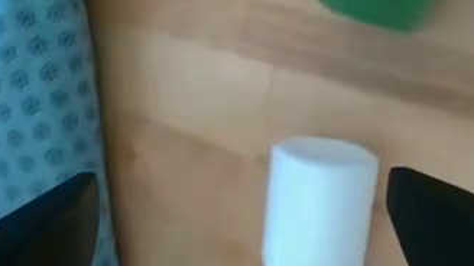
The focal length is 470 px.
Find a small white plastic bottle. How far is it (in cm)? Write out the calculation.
Pixel: (317, 229)
Edges: (263, 230), (368, 243)
Apparent size = sqrt((368 - 263)^2 + (243 - 230)^2) = 106 px
True size: about 3.8 cm
Depth = focal length * true size / apparent size = 470 * 3.8 / 106 = 16.8 cm
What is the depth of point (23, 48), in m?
0.22
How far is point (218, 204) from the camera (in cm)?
23.0
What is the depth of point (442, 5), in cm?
16.1
